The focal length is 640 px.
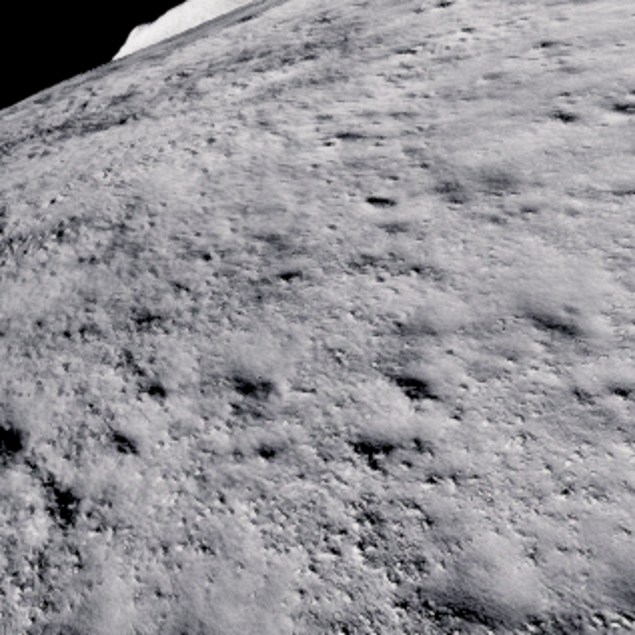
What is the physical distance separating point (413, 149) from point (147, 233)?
6335 mm

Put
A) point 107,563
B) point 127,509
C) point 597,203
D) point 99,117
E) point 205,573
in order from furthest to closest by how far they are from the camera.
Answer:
1. point 99,117
2. point 597,203
3. point 127,509
4. point 107,563
5. point 205,573

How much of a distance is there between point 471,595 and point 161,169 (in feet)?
52.9

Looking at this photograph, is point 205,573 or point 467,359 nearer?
point 205,573

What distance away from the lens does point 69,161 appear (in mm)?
24657

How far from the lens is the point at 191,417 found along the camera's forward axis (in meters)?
8.95

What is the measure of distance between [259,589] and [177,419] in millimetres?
3296

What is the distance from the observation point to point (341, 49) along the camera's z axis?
22560 mm

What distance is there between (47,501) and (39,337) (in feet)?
16.4

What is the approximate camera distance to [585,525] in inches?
235

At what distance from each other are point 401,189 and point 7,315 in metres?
8.89

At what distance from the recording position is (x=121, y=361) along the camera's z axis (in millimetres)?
10782

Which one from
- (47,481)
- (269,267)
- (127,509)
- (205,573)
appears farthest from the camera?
(269,267)

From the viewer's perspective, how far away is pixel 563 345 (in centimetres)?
794

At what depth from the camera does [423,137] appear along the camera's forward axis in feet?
46.2

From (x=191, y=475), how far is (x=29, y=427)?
3636 millimetres

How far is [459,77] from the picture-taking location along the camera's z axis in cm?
1610

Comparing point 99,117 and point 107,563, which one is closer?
point 107,563

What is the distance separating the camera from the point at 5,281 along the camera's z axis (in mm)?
15762

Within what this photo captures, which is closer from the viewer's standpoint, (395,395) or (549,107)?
(395,395)

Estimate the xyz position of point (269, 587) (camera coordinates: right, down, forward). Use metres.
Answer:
(-0.50, 2.80, 6.35)

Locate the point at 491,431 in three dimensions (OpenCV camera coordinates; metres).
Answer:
(1.94, 1.30, 7.18)

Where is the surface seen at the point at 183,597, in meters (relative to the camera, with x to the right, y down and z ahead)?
(-1.44, 3.00, 6.51)
